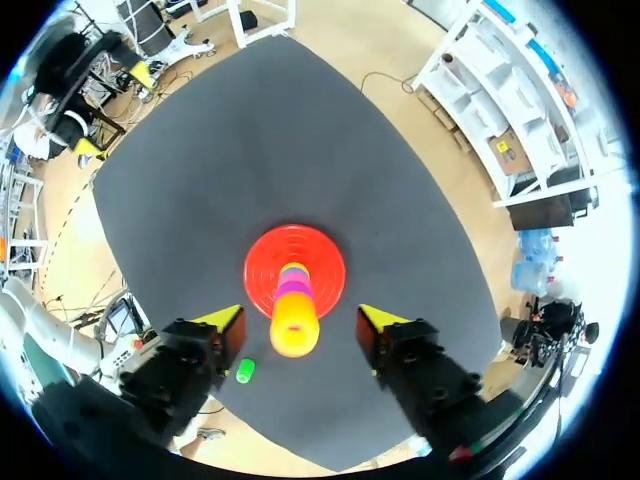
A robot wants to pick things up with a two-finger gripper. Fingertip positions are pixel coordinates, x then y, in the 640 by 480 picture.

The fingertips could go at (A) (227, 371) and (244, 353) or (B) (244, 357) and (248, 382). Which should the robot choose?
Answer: B

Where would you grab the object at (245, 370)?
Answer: [[235, 372], [257, 366]]

